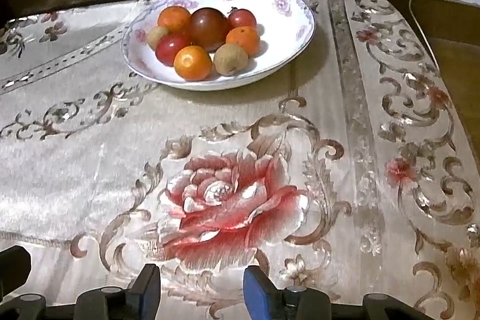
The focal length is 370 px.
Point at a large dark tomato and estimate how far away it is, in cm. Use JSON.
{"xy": [209, 27], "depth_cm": 31.4}
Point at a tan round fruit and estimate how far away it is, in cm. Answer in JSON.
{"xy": [231, 58], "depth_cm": 29.3}
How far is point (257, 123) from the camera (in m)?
0.28
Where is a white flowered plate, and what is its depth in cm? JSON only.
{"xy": [284, 18], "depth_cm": 33.6}
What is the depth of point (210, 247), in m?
0.23
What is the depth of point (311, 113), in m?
0.28
